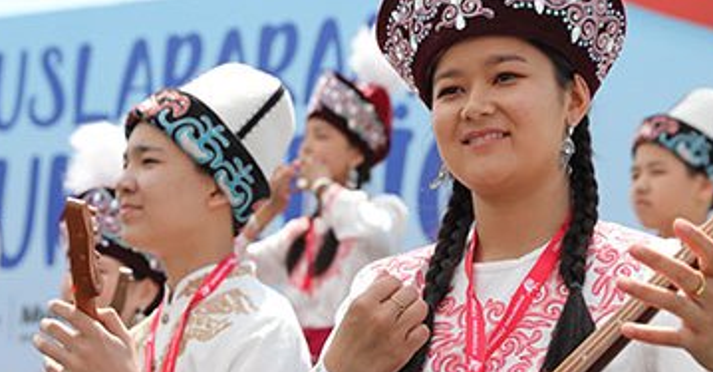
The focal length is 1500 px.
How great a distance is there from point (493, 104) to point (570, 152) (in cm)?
19

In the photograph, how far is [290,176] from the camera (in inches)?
188

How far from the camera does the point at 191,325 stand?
2.71 meters

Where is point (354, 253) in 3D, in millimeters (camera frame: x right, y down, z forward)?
(-6, 217, 4812)

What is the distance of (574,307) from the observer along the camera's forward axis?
185cm

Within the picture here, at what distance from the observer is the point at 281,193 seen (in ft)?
15.8

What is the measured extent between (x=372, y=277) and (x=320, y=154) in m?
2.96

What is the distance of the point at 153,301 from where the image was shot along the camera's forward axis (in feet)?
13.0

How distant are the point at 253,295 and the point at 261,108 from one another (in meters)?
0.40

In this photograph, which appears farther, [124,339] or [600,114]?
[600,114]

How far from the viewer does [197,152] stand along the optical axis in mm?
2850

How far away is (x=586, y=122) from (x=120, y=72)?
16.5 ft

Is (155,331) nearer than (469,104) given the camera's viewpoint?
No

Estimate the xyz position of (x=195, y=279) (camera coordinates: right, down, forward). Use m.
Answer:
(-0.30, 0.18, 2.83)

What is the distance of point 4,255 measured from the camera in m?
7.07

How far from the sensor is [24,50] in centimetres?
724

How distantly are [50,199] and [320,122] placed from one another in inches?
90.7

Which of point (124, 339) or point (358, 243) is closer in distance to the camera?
point (124, 339)

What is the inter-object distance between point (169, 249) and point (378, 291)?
121 cm

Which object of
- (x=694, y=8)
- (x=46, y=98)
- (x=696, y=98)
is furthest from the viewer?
(x=46, y=98)

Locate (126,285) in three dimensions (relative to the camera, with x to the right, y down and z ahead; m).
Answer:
(-0.51, 0.22, 3.32)

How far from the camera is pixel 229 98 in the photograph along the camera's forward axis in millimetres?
2909

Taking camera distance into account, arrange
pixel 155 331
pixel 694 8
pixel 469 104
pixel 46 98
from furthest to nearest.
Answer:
pixel 46 98 > pixel 694 8 > pixel 155 331 > pixel 469 104
